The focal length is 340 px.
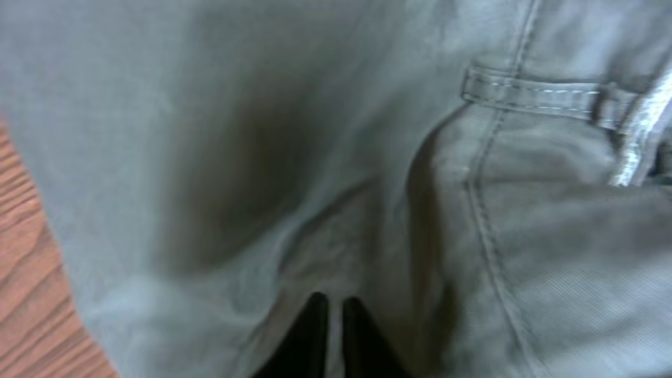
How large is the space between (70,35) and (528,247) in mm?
217

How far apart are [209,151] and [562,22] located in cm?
16.2

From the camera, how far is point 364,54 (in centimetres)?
14.6

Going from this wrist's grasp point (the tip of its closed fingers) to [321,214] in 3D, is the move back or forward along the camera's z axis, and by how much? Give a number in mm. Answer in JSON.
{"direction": "forward", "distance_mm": 71}

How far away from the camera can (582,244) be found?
161mm

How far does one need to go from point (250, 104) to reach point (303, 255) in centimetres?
7.6

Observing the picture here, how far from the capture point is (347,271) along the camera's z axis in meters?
0.17

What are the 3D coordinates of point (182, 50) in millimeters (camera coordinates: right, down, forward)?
(-65, -58, 141)

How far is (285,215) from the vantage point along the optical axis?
165 millimetres

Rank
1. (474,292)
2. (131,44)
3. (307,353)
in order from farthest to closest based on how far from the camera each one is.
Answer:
(474,292), (131,44), (307,353)

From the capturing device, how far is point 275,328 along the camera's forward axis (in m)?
0.17

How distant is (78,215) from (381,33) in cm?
16.3

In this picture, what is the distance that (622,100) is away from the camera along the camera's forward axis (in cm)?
14.9

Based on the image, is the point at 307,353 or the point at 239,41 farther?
the point at 239,41

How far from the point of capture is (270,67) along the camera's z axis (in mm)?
146

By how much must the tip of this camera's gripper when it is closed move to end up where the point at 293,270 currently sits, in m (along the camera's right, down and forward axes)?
(-0.021, 0.006, 0.074)

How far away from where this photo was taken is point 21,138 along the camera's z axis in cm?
14.8

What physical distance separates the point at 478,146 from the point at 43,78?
0.19 metres

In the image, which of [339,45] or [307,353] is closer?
[307,353]

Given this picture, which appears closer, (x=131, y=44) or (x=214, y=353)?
(x=131, y=44)

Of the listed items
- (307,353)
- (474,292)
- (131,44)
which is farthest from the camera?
(474,292)

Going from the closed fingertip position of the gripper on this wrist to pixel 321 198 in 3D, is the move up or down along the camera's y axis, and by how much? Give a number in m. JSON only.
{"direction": "up", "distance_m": 0.029}

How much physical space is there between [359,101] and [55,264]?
17.3cm

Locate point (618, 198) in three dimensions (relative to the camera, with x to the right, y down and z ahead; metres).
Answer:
(0.133, 0.004, 0.159)

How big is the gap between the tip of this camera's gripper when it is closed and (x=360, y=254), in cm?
7.4

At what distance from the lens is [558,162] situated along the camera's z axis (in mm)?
158

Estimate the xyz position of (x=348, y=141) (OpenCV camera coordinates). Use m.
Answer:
(0.005, -0.022, 0.158)
